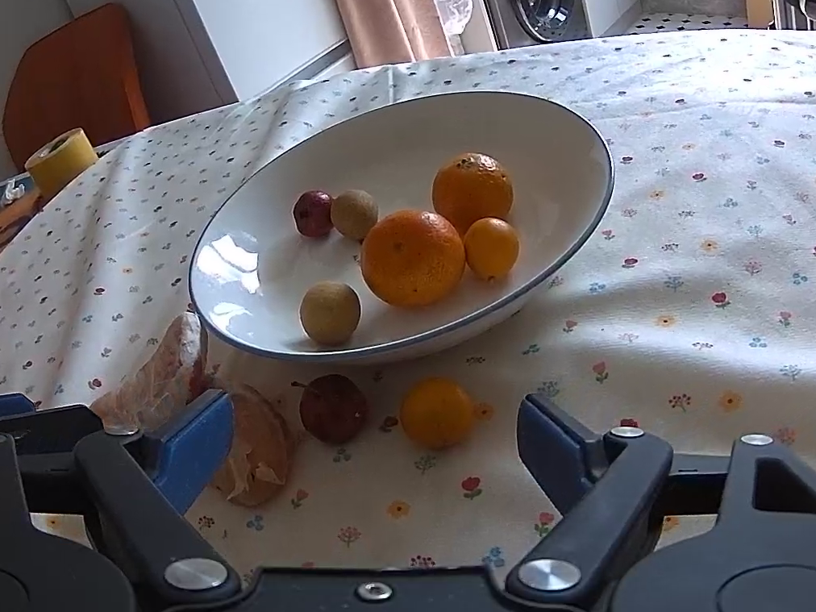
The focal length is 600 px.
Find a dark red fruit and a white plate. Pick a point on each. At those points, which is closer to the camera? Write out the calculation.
Dark red fruit: at (336, 410), depth ≈ 22.3 cm
White plate: at (256, 268), depth ≈ 31.8 cm
Compare the depths: 22.3 < 31.8
Answer: dark red fruit
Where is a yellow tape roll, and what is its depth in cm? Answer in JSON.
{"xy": [67, 155], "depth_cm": 60.0}
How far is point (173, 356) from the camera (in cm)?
23.9
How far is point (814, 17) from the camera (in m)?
0.82
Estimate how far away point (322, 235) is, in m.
0.33
